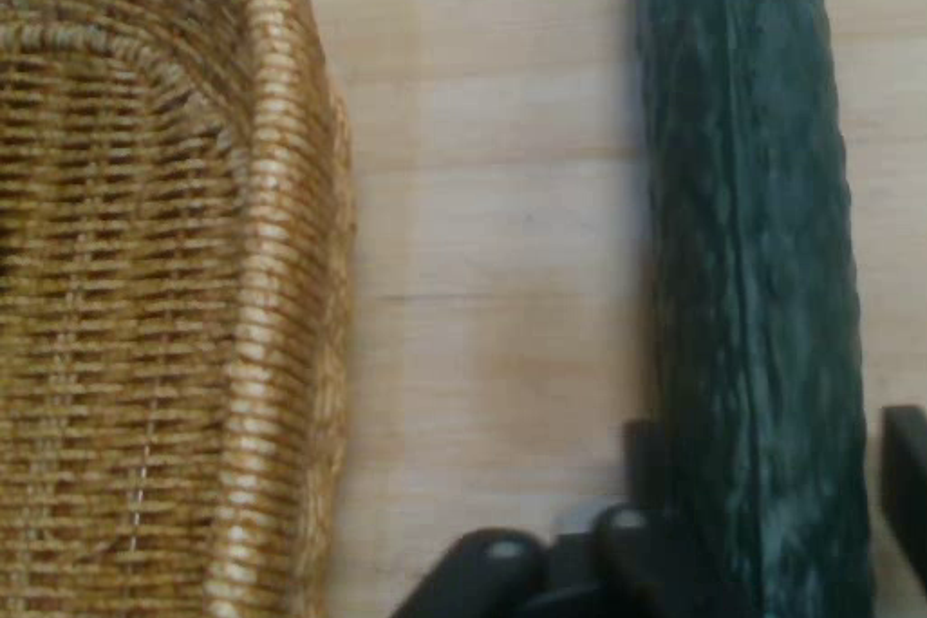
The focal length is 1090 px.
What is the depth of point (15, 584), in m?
0.246
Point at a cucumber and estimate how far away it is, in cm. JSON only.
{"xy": [750, 219], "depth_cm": 18.6}
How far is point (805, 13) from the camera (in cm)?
20.4
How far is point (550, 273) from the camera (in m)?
0.244
